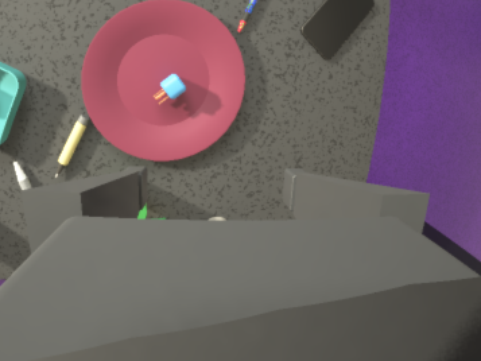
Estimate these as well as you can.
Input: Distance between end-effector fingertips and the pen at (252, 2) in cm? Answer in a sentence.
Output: The Euclidean distance from the gripper fingertips to the pen at (252, 2) is 38.5 cm.
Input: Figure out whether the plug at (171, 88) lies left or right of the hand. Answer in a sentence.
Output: From the hand's current position, the plug at (171, 88) is to the left.
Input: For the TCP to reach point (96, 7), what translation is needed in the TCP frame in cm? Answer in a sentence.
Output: To touch point (96, 7), the robot must shift its gripper 15.8 cm left, 18.3 cm up and 29.7 cm forward.
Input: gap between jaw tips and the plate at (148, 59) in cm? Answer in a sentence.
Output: The separation between the fingertips and the plate at (148, 59) measures 34.2 cm.
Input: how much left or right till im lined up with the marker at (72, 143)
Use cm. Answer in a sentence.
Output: Seen from the wrist camera, the marker at (72, 143) is offset from the fingertips by 20.0 cm left.
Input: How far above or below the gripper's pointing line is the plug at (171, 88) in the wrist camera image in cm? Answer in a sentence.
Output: To bring the jaws onto the plug at (171, 88) vertically in the wrist view, the gripper should travel 5.8 cm up.
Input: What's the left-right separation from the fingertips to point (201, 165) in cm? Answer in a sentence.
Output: Centering the tool tip on point (201, 165) calls for a sideways translation of 0.5 cm left.
